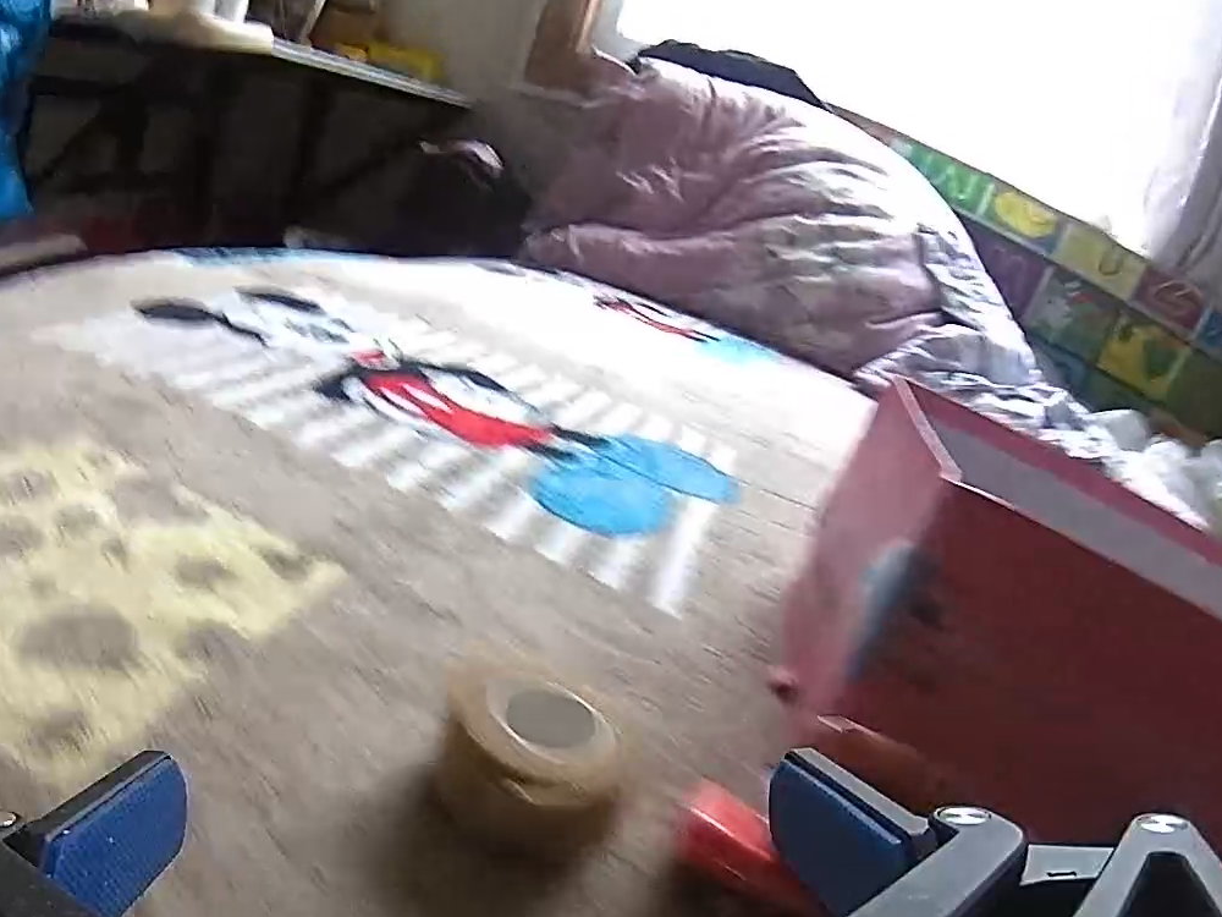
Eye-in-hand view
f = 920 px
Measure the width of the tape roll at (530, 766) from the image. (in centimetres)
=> 4.1cm
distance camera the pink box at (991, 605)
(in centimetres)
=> Depth: 21.2cm.
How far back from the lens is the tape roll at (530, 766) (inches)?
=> It's about 7.6in away.
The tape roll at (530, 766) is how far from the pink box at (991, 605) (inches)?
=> Looks like 5.1in.
